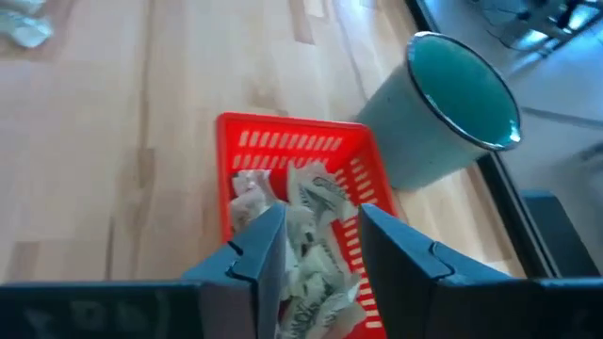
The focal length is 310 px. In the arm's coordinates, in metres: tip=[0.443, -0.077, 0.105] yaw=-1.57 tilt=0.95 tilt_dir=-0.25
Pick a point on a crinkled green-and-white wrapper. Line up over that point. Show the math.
Crinkled green-and-white wrapper: at (30, 31)
Where the gripper would land: (257, 281)
Offset right in the image ≈ -0.181 m
Offset up in the image ≈ 0.154 m
Image right, in the arm's axes = (cos(yaw), sin(yaw)) = (cos(-1.57), sin(-1.57)) = (0.001, -1.000)
Image up, in the arm's axes = (-sin(yaw), cos(yaw)) = (1.000, 0.001)
Move = offset right * image right + offset up * image up = -0.181 * (0.001, -1.000) + 0.154 * (1.000, 0.001) = (0.154, 0.181) m
Goal = tip + move = (0.443, -0.077) + (0.154, 0.181) = (0.597, 0.104) m
Distance to move = sqrt(0.154^2 + 0.181^2) = 0.238 m
Already lined up (within 0.02 m)? 0.238 >= 0.02, so no
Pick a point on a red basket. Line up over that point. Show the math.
Red basket: at (265, 141)
Where the gripper would land: (257, 281)
Offset right in the image ≈ -0.010 m, after correcting for the viewing angle (in raw pixels, the point is right of the landing spot)
Offset up in the image ≈ 0.083 m
Image right, in the arm's axes = (cos(yaw), sin(yaw)) = (cos(-1.57), sin(-1.57)) = (0.001, -1.000)
Image up, in the arm's axes = (-sin(yaw), cos(yaw)) = (1.000, 0.001)
Move = offset right * image right + offset up * image up = -0.010 * (0.001, -1.000) + 0.083 * (1.000, 0.001) = (0.083, 0.010) m
Goal = tip + move = (0.443, -0.077) + (0.083, 0.010) = (0.526, -0.067) m
Distance to move = sqrt(0.083^2 + 0.010^2) = 0.084 m
Already lined up (within 0.02 m)? 0.084 >= 0.02, so no
